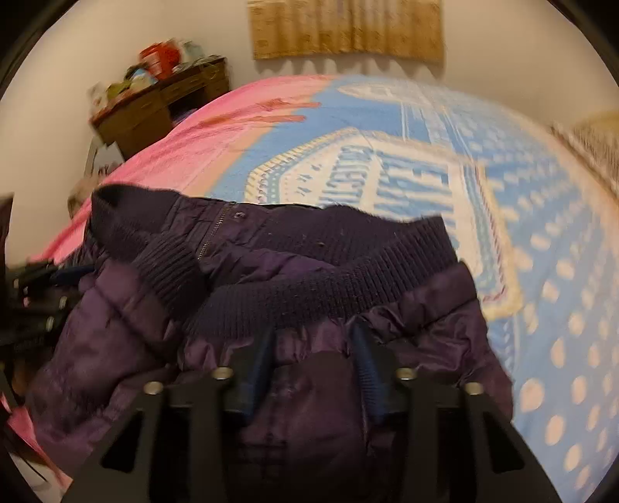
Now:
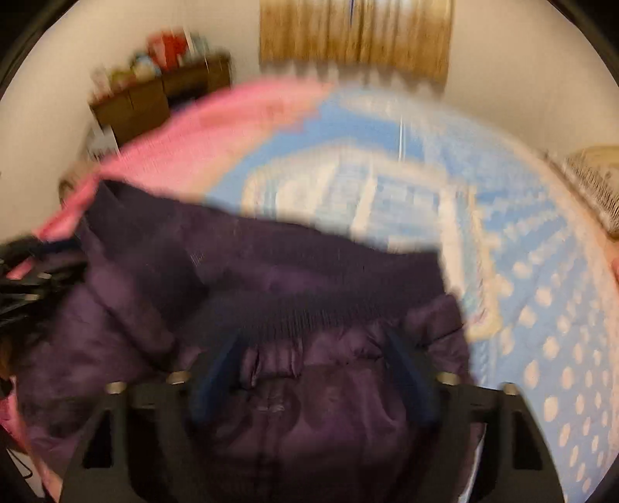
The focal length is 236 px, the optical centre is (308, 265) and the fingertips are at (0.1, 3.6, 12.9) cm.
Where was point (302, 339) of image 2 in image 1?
[306, 326]
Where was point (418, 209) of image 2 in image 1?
[426, 187]
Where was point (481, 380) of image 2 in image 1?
[506, 361]
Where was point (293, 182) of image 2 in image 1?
[296, 173]
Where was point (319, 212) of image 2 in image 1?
[324, 198]
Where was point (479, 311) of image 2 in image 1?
[500, 288]
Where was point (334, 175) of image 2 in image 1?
[337, 161]
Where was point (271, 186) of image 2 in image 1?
[274, 179]
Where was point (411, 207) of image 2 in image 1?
[419, 185]
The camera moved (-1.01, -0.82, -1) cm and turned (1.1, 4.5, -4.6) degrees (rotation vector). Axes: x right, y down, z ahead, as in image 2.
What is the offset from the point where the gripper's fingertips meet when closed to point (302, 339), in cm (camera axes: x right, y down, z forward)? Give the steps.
Match in image 1: (306, 326)
Lens distortion: small
Corrected for the turn = (306, 326) rotated by (-1.1, -4.5, 4.6) degrees = (282, 330)
Parallax in x = 282 − 302 = -20 px
Pixels from centre = 282 − 308 = -26 px
Depth = (focal length × move right − pixels from centre × move ahead) / parallax = (236 × (-1.01) − (-26) × (-1)) / (-20) = (-238.36 − 26) / (-20) = -264.36 / (-20) = 13.2 cm
Right of the camera ≈ -0.3 cm
Down from the camera ≈ 4.3 cm
From the fingertips = (right, down, depth) − fingertips = (-0.3, 4.3, 13.2) − (0.1, 3.6, 12.9) = (-0.4, 0.7, 0.3) cm
Would the fingertips close on that exact spot? yes
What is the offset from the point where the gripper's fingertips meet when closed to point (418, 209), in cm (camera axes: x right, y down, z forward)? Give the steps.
Match in image 1: (426, 187)
Lens distortion: too large to triangulate
Estimated depth ≈ 28.9 cm
Right of the camera ≈ 14.9 cm
Down from the camera ≈ -7.6 cm
From the fingertips = (right, down, depth) − fingertips = (14.9, -7.6, 28.9) − (0.1, 3.6, 12.9) = (14.8, -11.2, 16.0) cm
Would the fingertips close on that exact spot? no
